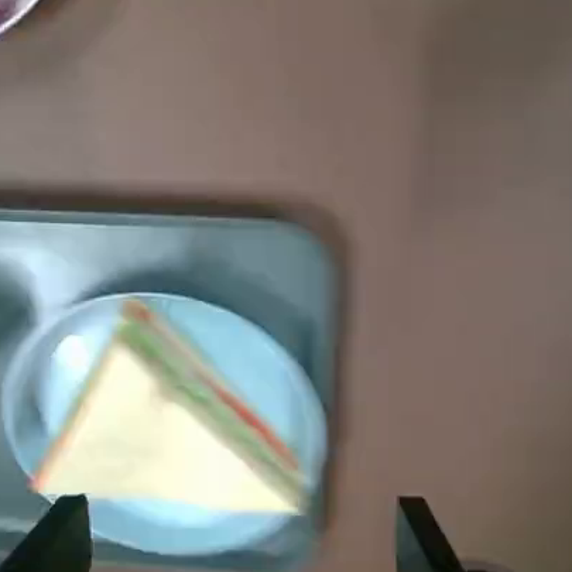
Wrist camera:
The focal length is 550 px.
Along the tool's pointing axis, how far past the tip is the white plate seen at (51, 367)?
Approximately 16.5 cm.
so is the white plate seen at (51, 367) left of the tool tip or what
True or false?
True.
